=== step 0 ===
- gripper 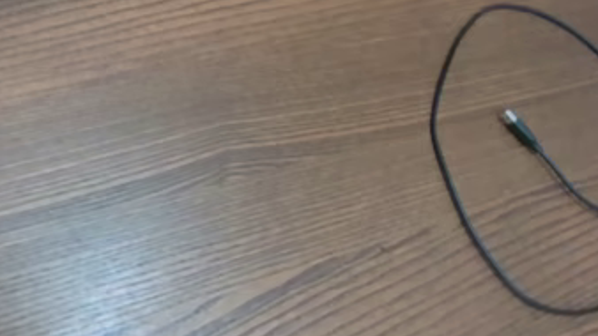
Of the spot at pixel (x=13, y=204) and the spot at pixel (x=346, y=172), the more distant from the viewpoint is the spot at pixel (x=346, y=172).
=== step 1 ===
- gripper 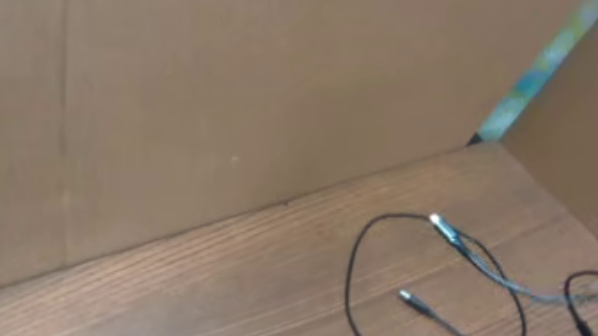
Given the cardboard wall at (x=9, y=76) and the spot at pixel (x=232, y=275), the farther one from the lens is the spot at pixel (x=232, y=275).
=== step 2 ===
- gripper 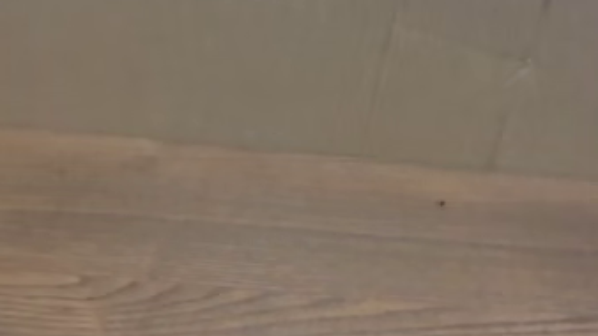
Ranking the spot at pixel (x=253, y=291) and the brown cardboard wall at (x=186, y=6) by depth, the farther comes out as the brown cardboard wall at (x=186, y=6).
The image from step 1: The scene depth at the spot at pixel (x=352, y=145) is 78 cm.
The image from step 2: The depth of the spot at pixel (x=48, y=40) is 56 cm.
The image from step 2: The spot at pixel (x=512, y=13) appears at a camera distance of 61 cm.
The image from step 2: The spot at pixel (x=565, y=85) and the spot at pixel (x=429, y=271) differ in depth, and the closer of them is the spot at pixel (x=429, y=271).
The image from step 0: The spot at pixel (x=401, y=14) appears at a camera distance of 56 cm.
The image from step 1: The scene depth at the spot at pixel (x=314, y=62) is 60 cm.
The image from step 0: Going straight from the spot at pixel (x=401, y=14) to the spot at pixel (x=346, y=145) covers 15 cm.
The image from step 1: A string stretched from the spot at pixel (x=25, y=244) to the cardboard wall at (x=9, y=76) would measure 21 cm.
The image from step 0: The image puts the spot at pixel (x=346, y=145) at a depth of 49 cm.
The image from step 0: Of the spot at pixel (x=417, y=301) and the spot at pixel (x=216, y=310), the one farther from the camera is the spot at pixel (x=417, y=301).
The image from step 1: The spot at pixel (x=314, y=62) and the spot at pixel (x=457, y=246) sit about 37 cm from each other.
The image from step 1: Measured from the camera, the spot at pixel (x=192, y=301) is 63 cm away.
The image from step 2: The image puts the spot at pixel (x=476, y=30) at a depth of 61 cm.
